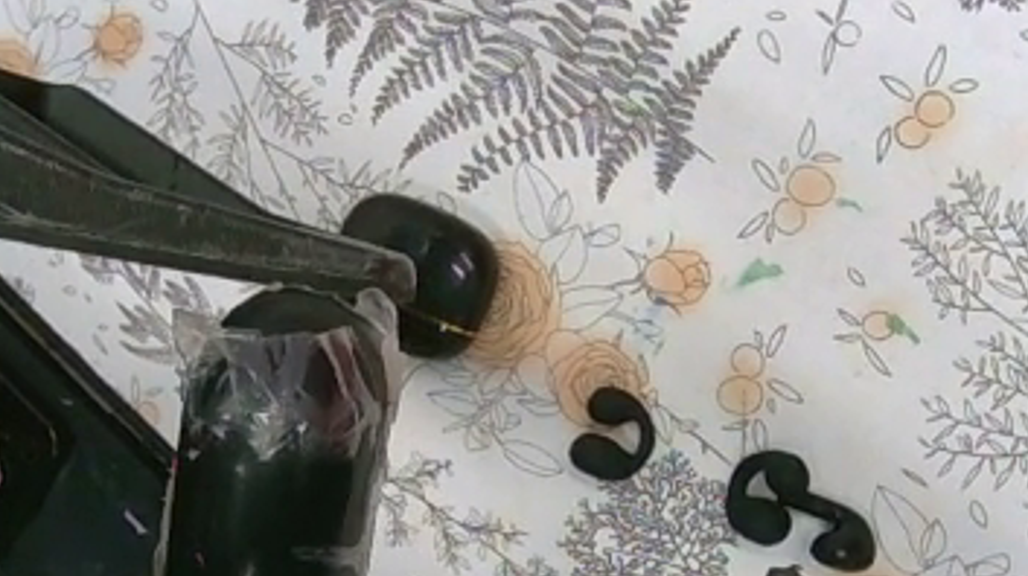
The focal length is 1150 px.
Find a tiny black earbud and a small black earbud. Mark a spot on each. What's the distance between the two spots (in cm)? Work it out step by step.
Tiny black earbud: at (848, 542), depth ≈ 30.7 cm
Small black earbud: at (615, 405), depth ≈ 33.6 cm
Difference across the image ≈ 7.0 cm
Depth difference = 33.6 - 30.7 = 2.9 cm
Total distance = √(difference across the image² + depth difference²) = √(7.0² + 2.9²) = 7.6 cm
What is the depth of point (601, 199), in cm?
34.0
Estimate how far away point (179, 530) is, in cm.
14.3
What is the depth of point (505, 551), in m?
0.360
